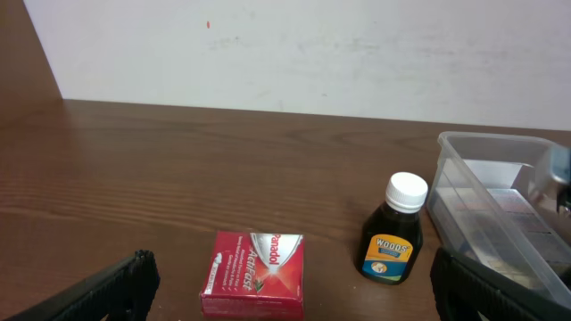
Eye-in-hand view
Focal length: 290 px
Aligning with the red box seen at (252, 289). Lateral correction? Vertical correction, in cm? Number only. Count right and down as positive. [-2.8, 12.7]
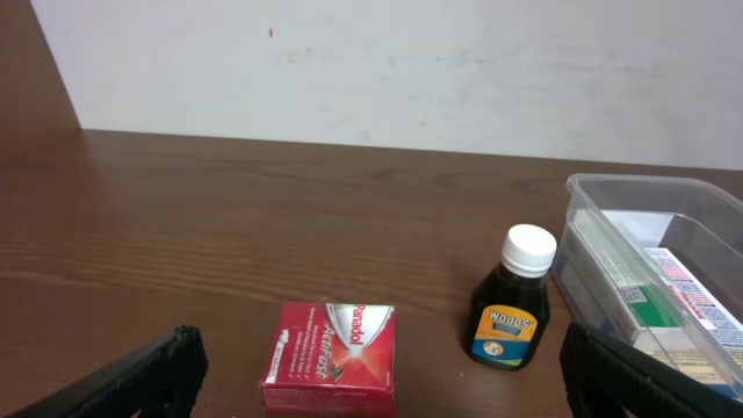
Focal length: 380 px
Aligning with the red box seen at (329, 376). Lateral correction? Vertical correction, in cm? Number only. Count right and down as positive. [-2.8, 12.7]
